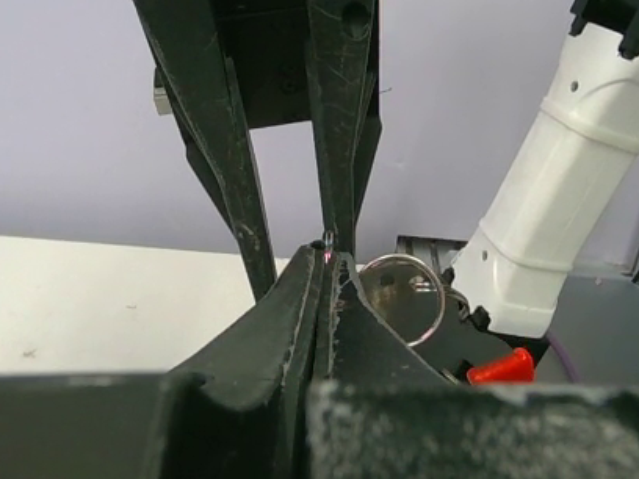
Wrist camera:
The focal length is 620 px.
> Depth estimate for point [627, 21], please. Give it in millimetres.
Roughly 333 mm from the viewpoint.
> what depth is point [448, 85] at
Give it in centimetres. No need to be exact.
Point [448, 85] sits about 66 cm away.
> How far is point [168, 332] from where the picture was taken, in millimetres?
Point [168, 332] sits about 604 mm away.
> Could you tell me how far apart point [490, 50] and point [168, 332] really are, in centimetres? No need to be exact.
My estimate is 44 cm.
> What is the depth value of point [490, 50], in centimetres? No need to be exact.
It's 63 cm away.
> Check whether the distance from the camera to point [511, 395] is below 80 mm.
Yes.
